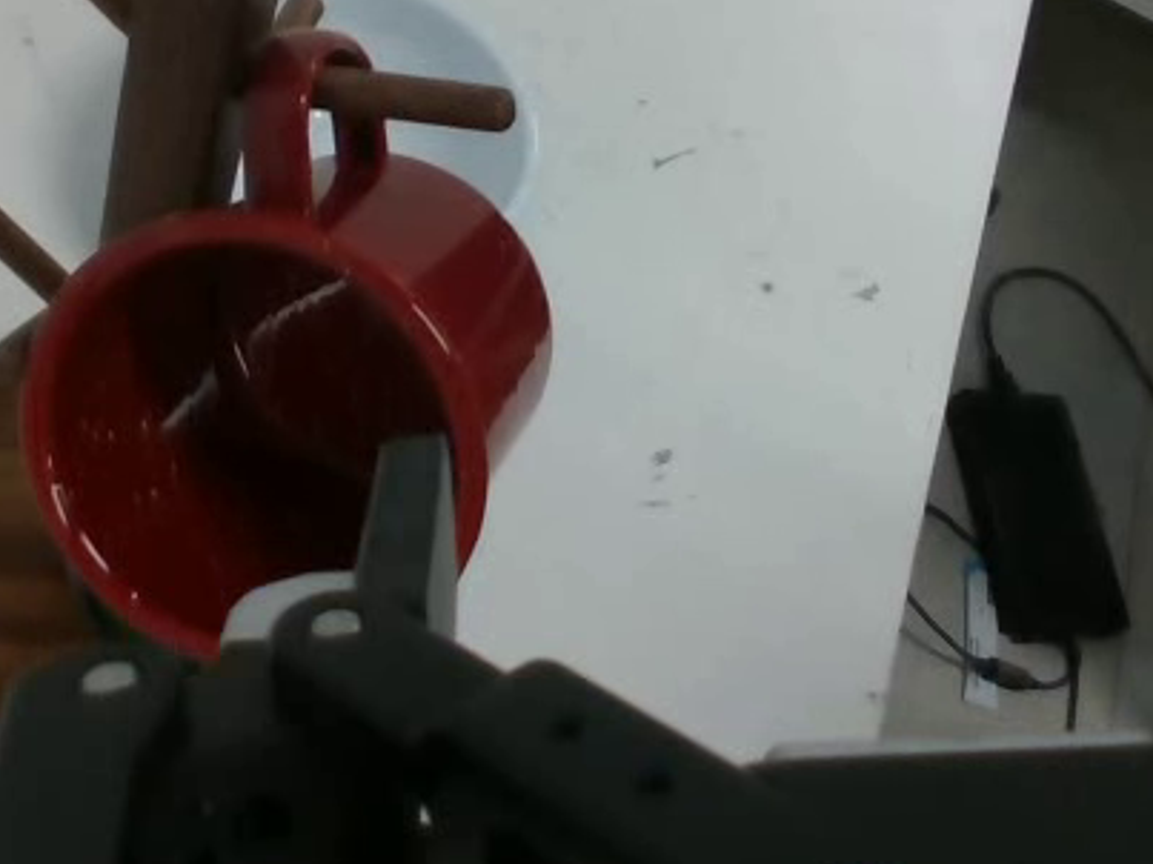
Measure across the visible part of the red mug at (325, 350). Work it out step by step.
Physical size ≈ 12.2 cm
Opposite edges: (109, 607), (465, 185)
Size in the image = √((465 - 109)² + (607 - 185)²) = 552 px
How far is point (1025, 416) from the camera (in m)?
1.403
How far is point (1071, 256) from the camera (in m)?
1.547
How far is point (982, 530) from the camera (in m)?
1.349
